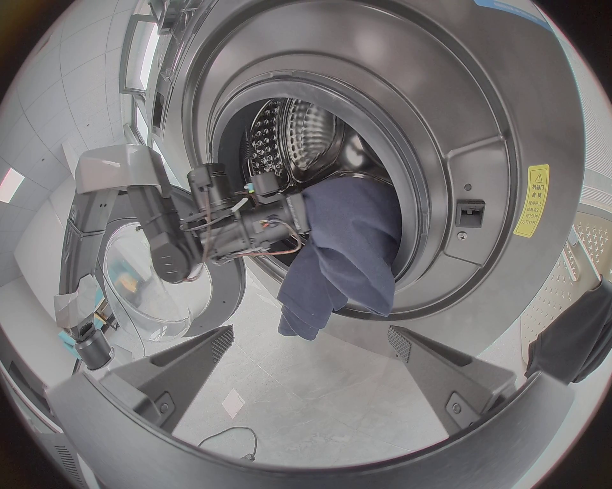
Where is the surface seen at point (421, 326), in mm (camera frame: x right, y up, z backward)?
(175, -126, -204)

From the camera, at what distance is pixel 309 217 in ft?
0.628

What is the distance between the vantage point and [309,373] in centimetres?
44.4

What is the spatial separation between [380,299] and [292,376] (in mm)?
490

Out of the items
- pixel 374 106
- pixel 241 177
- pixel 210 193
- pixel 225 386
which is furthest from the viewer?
pixel 225 386

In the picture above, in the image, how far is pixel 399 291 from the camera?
19.2 cm

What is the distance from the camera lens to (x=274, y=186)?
0.668 ft

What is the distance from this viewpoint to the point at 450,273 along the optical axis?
130 mm

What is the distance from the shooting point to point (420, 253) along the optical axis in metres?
0.139

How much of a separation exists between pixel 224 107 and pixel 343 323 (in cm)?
45.5

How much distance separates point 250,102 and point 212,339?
19.0 centimetres

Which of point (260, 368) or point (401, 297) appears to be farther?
point (260, 368)

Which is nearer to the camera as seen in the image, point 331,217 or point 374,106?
point 374,106

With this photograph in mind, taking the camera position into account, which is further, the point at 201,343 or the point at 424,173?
the point at 424,173

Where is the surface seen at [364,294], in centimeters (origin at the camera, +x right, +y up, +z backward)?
(6.3, -5.6, -17.1)

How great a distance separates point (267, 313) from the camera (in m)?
0.718

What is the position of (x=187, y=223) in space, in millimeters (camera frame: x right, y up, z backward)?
(-147, 25, -176)

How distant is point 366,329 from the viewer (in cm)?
31.9

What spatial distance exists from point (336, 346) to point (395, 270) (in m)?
0.439

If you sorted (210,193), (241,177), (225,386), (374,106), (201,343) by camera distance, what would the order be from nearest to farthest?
(201,343), (374,106), (210,193), (241,177), (225,386)

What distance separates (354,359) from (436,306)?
380mm

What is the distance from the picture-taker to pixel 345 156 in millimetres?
385

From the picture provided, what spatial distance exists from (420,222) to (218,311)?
19.03 inches
